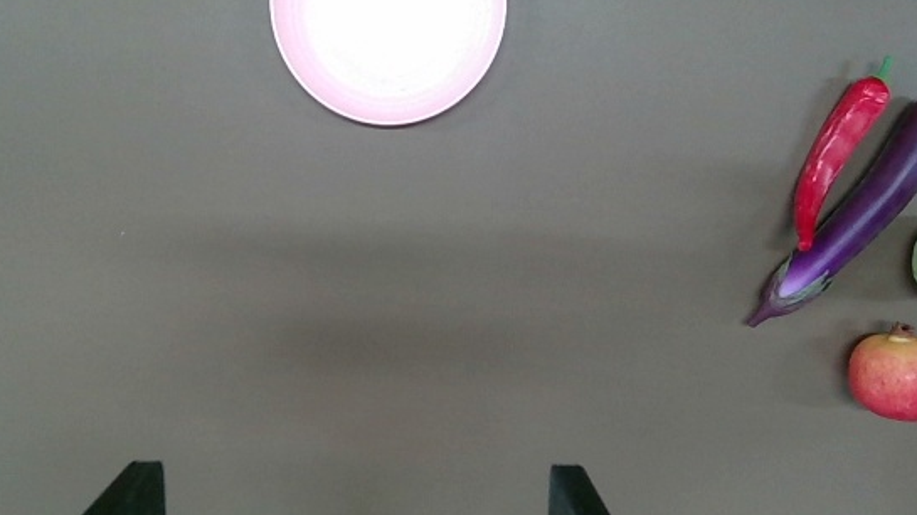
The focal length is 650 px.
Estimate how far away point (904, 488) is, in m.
0.649
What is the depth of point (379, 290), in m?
0.616
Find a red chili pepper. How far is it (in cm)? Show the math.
Pixel: (863, 98)
Edges: (795, 224), (883, 61)
Apparent span = √((883 - 795)² + (224 - 61)²) = 185 px
True span ≈ 16.2 cm
Distance from the camera = focal length × true span / apparent span = 650 × 16.2 / 185 = 56.9 cm
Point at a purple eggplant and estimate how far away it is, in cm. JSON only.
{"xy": [897, 172], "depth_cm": 55.7}
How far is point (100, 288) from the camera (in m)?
0.620
